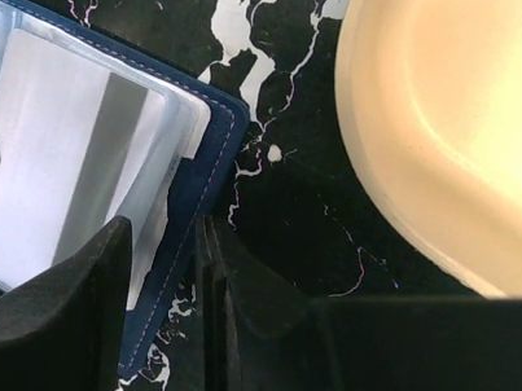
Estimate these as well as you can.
How far should the hand move laterally to line up with the oval tan tray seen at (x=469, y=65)? Roughly is fine. Say it as you would aloud. Right seven centimetres
Give me the depth of the oval tan tray. Roughly is fine. Say it as you would aloud. Eleven centimetres
